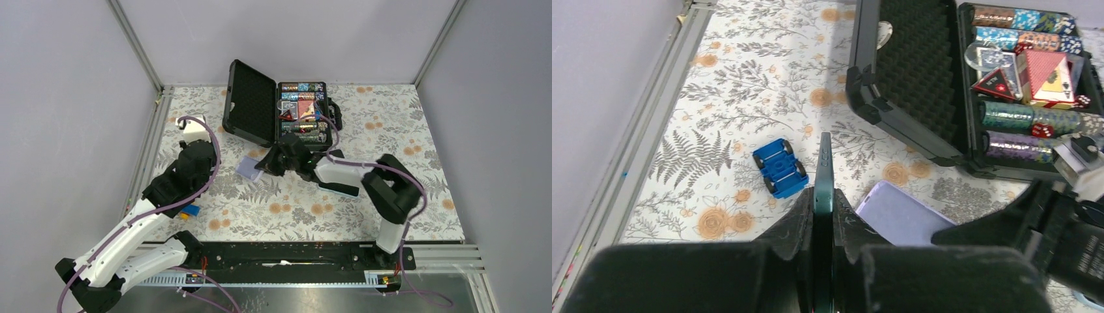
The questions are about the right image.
Do you know how wide the blue toy car at pixel 780,168 is?
5.4 cm.

camera to the blue toy car at pixel 780,168 distance pls
39.7 cm.

